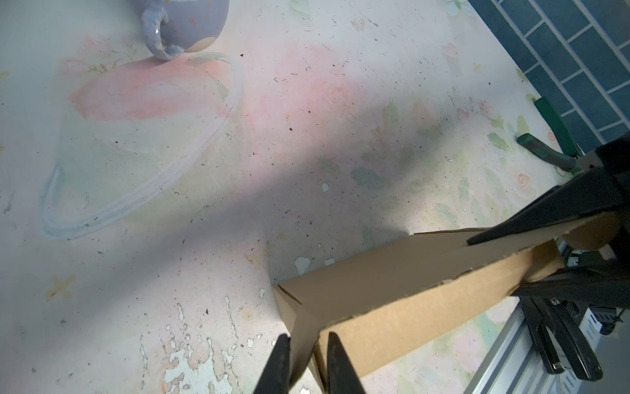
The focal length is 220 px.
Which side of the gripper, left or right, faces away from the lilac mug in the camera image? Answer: right
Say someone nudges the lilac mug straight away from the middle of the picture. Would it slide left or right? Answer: left
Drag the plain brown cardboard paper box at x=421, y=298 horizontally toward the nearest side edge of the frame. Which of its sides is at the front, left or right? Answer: right
